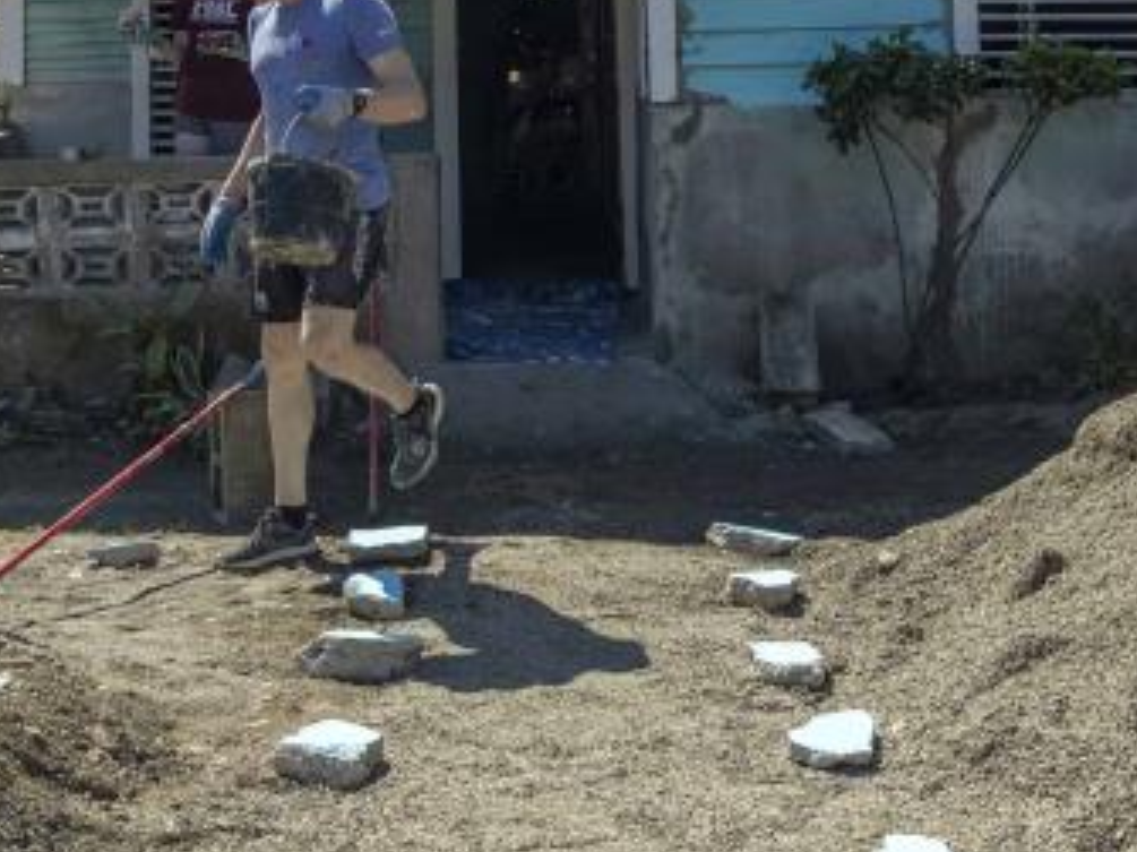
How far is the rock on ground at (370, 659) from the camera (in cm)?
526.2
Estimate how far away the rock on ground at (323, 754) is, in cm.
448.0
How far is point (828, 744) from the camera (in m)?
4.617
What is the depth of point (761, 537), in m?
6.660
